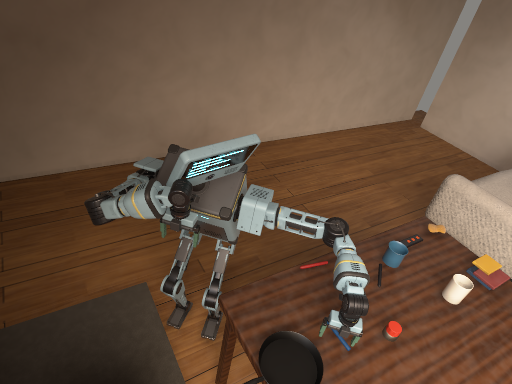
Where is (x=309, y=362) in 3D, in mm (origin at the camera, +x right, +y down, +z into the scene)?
(193, 614, 1213)

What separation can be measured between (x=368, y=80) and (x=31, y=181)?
159.27 inches

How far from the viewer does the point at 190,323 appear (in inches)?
83.70

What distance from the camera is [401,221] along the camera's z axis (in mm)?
3314

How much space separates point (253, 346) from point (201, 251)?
144.3cm

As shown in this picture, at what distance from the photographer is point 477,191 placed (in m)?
2.583

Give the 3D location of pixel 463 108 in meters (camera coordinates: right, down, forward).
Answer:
(2.940, -1.183, 4.776)

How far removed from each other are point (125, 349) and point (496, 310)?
191.8 centimetres

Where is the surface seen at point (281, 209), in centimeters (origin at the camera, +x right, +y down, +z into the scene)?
(10.5, 7.2, 138.7)

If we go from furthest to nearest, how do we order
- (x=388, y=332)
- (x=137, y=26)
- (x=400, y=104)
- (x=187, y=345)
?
(x=400, y=104) > (x=137, y=26) > (x=187, y=345) > (x=388, y=332)

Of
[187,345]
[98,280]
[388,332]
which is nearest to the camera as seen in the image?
[388,332]

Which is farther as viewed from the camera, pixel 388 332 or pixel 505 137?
pixel 505 137

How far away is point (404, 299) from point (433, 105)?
4.526 m

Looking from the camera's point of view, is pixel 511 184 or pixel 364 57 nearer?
pixel 511 184

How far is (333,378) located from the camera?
1186mm

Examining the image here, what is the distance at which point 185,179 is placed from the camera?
1.093m

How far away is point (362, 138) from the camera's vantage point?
4.705 metres

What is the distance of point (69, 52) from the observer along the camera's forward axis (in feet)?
8.486

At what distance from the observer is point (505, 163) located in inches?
175.81

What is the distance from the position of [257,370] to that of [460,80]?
506.3 cm

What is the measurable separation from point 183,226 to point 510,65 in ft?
16.053

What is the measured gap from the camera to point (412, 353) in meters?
1.310

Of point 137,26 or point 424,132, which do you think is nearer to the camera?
point 137,26
